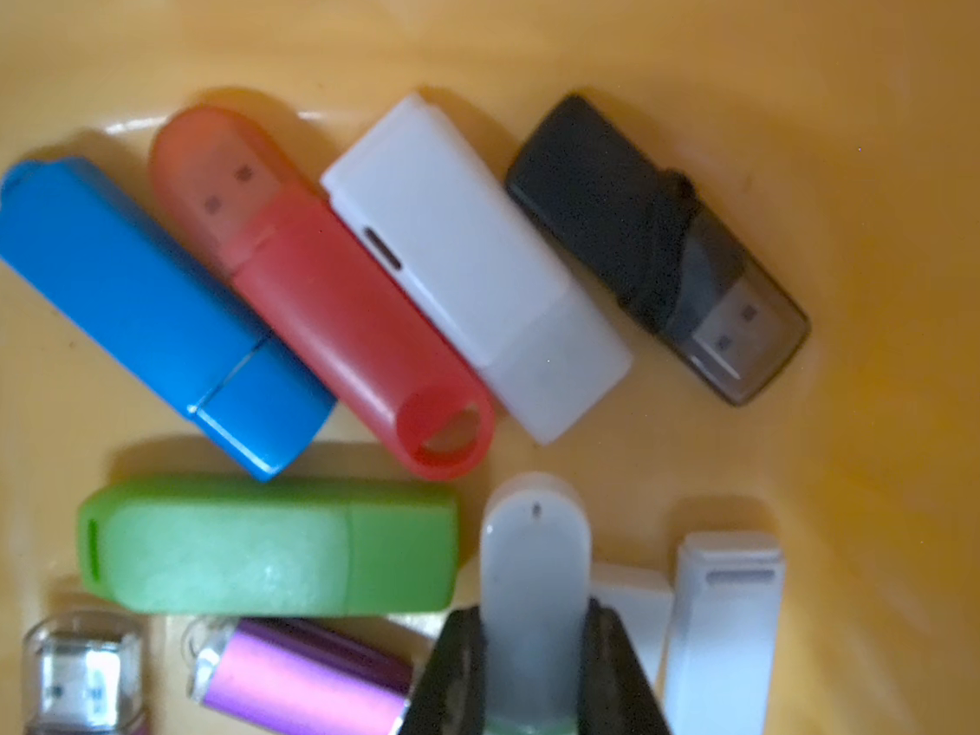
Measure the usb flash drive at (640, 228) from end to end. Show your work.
Actual size ≈ 5.2 cm
Opposite edges: (538, 127), (781, 368)
Size in pixels = √((781 - 538)² + (368 - 127)²) = 342 px
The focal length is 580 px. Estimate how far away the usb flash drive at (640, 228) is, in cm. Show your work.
Distance = focal length · actual size / size in pixels = 580 · 5.2 / 342 = 8.8 cm
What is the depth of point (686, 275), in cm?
8.8
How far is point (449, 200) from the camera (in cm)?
8.1
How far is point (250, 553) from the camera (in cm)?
8.8
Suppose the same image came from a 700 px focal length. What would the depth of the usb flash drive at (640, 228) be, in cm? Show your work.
Distance = focal length · actual size / size in pixels = 700 · 5.2 / 342 = 10.6 cm
